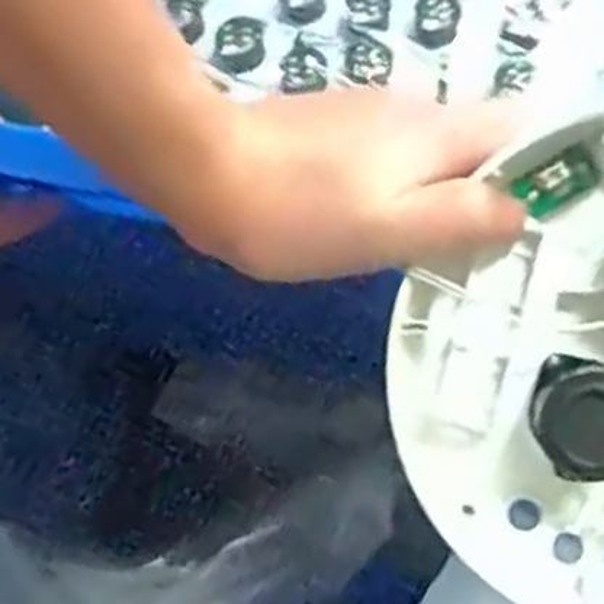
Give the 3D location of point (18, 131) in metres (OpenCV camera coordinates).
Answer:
(-0.104, -0.063, 0.380)

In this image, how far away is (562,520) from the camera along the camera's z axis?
332 mm

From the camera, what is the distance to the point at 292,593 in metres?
0.558

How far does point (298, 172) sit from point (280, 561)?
1.069 feet

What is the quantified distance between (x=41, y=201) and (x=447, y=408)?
17.3 cm

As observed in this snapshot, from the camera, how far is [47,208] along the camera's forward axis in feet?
1.267

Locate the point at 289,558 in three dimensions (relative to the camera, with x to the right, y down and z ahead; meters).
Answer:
(-0.006, 0.145, 0.565)

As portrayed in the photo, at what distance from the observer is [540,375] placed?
0.323 metres

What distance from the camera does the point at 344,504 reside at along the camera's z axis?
0.572 metres

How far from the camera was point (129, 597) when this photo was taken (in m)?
0.572

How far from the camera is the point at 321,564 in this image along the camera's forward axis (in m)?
0.562

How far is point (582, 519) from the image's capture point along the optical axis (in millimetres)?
330

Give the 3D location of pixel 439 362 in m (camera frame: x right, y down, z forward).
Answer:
(0.046, 0.020, 0.326)

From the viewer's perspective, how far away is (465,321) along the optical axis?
1.061 ft
